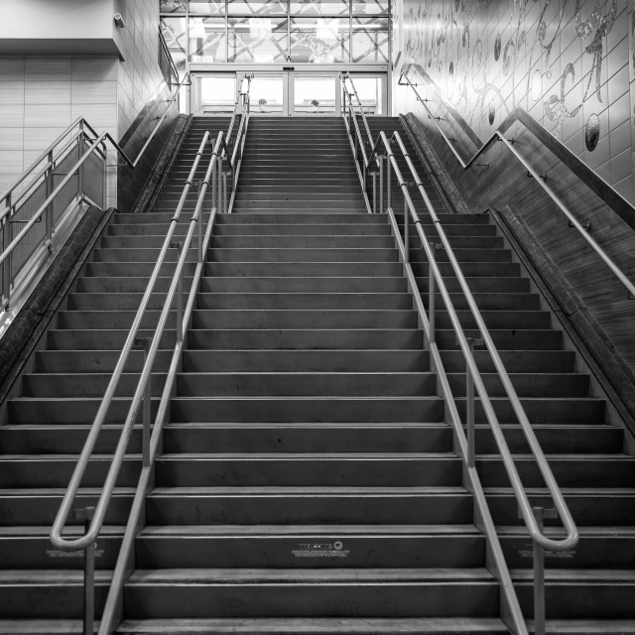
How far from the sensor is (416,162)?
363 inches

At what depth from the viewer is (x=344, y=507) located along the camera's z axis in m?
3.31

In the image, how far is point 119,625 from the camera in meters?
2.82

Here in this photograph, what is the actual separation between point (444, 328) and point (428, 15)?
755 centimetres

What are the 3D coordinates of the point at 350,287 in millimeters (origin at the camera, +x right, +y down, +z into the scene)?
(242, -220, 5008)

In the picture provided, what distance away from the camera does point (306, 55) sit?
15.8 m

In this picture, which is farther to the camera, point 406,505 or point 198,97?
point 198,97

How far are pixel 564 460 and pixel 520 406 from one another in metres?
0.93

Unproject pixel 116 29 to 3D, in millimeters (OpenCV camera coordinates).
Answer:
(-2205, -3163, 7551)

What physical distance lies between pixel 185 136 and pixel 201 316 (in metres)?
6.55

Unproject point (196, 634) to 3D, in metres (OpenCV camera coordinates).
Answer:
(-0.48, 1.26, 2.74)

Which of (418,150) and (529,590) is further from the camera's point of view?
(418,150)

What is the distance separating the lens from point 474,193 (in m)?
7.04

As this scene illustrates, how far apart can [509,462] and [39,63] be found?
281 inches

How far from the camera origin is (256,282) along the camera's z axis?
16.4ft

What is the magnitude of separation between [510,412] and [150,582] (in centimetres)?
211

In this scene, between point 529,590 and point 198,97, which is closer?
point 529,590

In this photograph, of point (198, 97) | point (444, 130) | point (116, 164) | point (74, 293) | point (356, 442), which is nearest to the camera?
point (356, 442)

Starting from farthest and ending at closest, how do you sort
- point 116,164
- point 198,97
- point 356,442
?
point 198,97, point 116,164, point 356,442

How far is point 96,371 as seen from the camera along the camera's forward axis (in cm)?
426

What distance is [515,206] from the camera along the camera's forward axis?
19.0 ft

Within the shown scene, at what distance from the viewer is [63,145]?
7.18 m

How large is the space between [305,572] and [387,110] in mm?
13829
